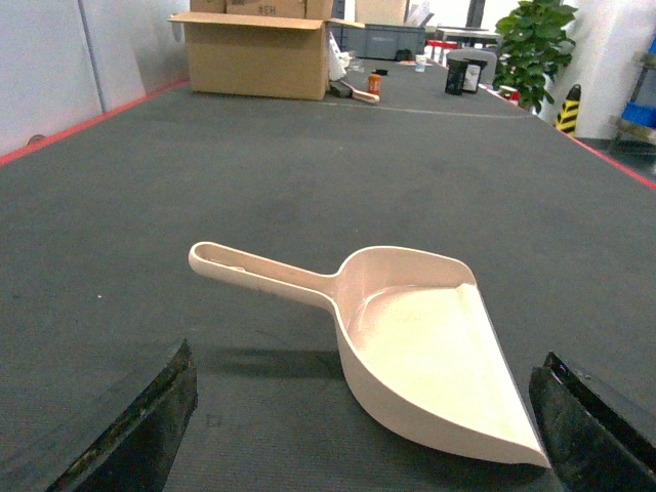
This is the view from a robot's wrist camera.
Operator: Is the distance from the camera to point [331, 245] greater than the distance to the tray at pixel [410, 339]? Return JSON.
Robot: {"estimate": true}
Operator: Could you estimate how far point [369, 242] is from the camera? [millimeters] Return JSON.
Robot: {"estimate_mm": 578}
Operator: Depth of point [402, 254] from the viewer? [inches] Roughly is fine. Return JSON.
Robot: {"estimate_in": 18}
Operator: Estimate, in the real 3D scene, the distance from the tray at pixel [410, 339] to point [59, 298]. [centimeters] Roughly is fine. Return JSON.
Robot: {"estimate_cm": 36}
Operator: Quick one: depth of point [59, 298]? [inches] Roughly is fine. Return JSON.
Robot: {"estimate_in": 17}
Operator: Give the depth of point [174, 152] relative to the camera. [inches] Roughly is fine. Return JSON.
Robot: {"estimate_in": 34}
